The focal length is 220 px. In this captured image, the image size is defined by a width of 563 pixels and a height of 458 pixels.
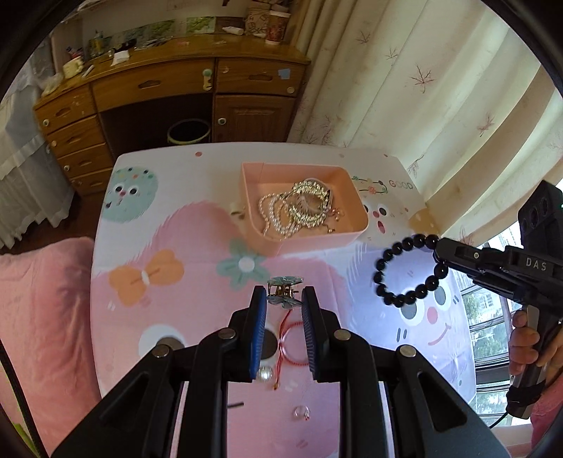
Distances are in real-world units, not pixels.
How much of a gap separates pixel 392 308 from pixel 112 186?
50.9 centimetres

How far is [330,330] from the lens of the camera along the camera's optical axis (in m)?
0.081

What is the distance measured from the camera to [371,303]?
0.961 ft

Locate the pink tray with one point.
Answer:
[355, 231]

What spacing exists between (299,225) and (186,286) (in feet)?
0.585

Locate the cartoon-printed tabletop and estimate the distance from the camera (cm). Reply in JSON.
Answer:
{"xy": [197, 218], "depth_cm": 29.6}

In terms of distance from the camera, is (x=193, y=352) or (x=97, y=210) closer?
(x=193, y=352)

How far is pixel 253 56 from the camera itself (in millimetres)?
549

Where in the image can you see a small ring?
(302, 412)

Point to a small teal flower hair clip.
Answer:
(284, 290)

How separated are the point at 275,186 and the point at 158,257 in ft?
0.697

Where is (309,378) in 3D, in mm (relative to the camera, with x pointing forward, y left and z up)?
(229, -36, -175)

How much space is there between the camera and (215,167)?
346mm

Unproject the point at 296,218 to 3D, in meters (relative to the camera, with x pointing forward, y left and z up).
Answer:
(0.310, -0.023, 0.029)

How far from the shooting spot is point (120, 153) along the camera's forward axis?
30.69 inches

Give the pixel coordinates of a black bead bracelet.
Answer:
[405,271]

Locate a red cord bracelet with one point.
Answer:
(292, 338)

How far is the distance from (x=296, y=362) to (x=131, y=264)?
25.1cm

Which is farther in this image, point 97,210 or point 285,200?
point 97,210

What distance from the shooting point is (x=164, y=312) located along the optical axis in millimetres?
229

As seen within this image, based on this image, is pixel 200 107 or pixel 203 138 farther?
pixel 203 138

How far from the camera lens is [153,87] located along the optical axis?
537 millimetres

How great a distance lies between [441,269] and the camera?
160 millimetres
